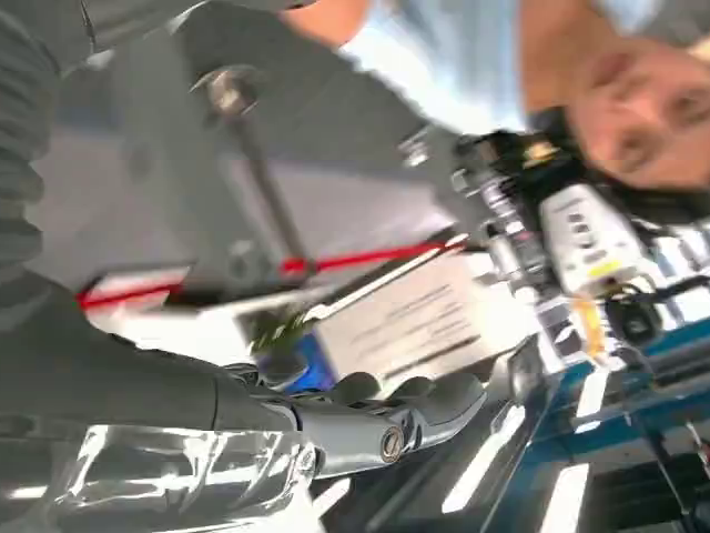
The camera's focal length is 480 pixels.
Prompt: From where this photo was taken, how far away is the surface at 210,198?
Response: About 135cm.

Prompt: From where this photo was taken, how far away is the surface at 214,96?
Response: About 202cm.

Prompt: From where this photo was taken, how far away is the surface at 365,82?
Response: About 249cm.

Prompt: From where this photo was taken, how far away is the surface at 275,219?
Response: About 202cm.

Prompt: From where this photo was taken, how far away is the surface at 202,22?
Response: About 171cm.

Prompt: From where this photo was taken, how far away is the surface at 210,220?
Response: About 132cm.

